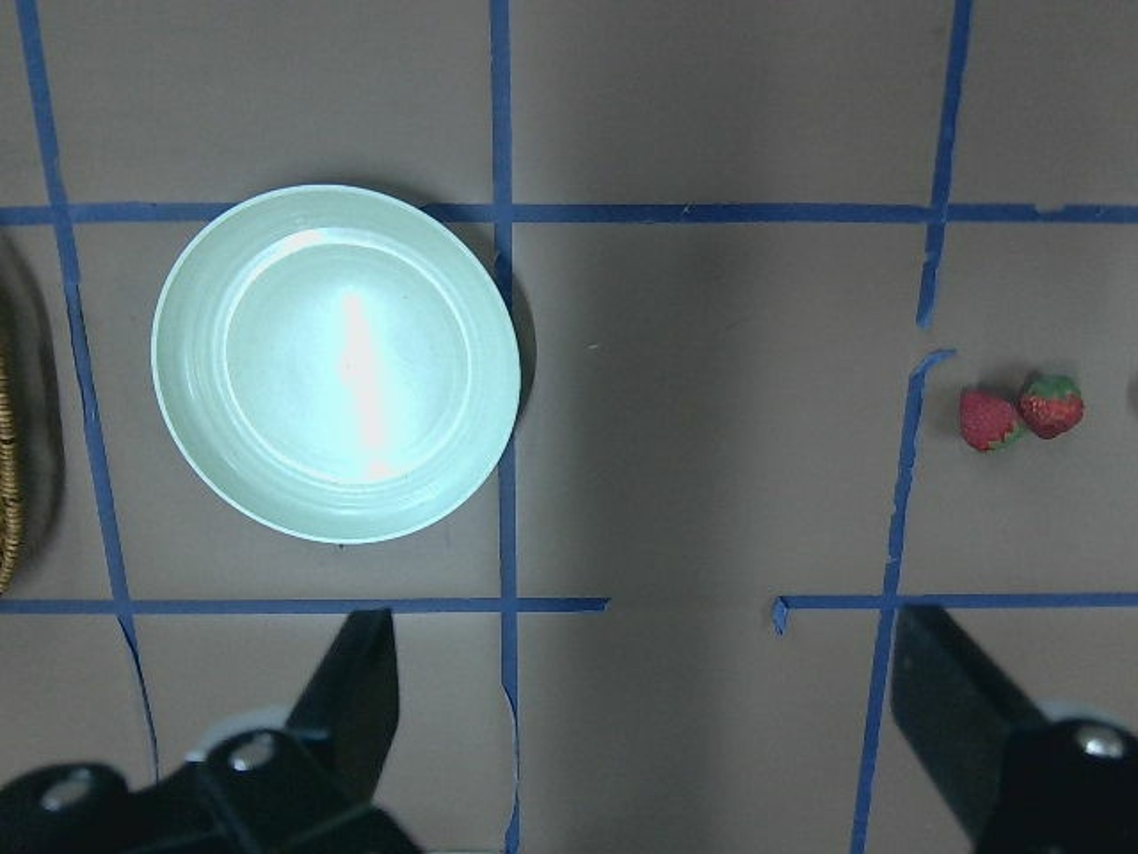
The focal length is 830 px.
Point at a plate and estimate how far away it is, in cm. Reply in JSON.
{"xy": [338, 378], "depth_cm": 47.0}
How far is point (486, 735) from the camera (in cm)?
54.4
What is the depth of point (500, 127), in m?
0.441
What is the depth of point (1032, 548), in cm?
51.6
